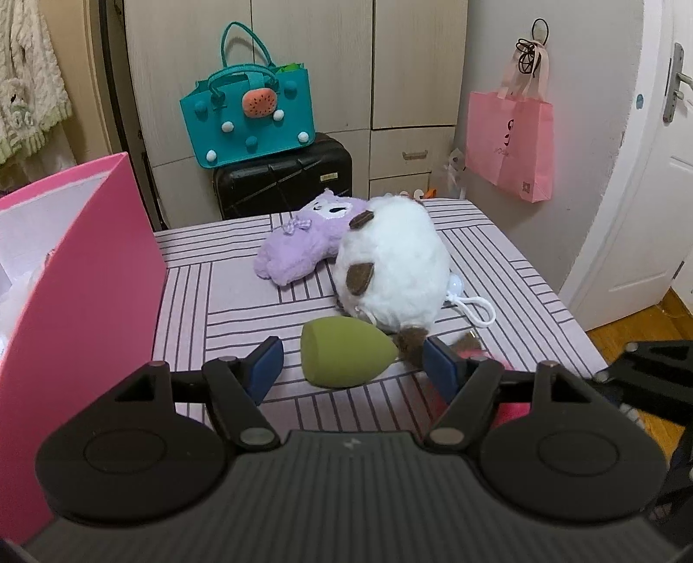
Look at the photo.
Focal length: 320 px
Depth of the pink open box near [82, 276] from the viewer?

Approx. 4.4 inches

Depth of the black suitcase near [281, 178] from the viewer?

Approx. 29.1 inches

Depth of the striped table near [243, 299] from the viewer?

Approx. 8.9 inches

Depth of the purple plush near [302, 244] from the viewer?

Approx. 8.8 inches

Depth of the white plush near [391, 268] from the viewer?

Approx. 6.8 inches

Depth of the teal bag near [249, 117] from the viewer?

Approx. 25.1 inches

